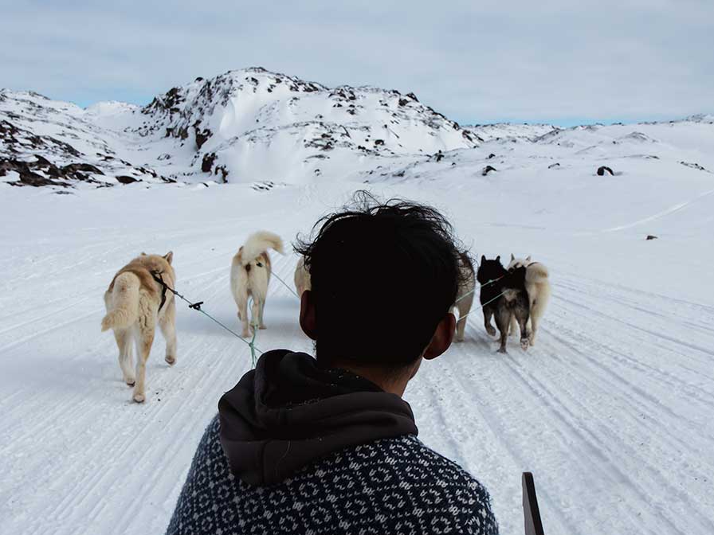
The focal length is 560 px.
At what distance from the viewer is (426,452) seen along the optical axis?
1.16 meters

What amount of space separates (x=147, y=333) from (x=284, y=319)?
9.75ft

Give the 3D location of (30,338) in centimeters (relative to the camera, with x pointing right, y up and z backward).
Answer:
(-351, -77, -616)

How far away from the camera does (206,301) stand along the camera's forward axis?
8352 millimetres

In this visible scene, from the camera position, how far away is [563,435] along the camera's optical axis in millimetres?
3950

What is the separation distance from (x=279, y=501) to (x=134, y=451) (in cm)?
319

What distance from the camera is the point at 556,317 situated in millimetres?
7146

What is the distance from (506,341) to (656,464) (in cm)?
266

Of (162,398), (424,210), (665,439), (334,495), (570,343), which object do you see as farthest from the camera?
(570,343)

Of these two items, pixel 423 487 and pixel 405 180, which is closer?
pixel 423 487

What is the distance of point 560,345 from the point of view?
6.00 meters

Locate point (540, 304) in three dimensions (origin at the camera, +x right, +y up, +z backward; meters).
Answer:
(1.93, -0.39, -5.89)

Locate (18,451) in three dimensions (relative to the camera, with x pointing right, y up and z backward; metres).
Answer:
(-2.23, -1.22, -3.79)

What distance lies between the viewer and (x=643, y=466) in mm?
3501

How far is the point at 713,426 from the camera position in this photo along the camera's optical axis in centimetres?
397

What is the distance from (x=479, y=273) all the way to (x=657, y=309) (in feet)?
8.65

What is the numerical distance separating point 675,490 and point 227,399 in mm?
3034

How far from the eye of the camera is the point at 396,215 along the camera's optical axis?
4.43 feet

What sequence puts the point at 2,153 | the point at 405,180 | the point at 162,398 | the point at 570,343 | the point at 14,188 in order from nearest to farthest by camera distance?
the point at 162,398
the point at 570,343
the point at 14,188
the point at 2,153
the point at 405,180

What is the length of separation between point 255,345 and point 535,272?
3114 millimetres

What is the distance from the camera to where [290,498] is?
1.05 meters

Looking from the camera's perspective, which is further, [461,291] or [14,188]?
[14,188]
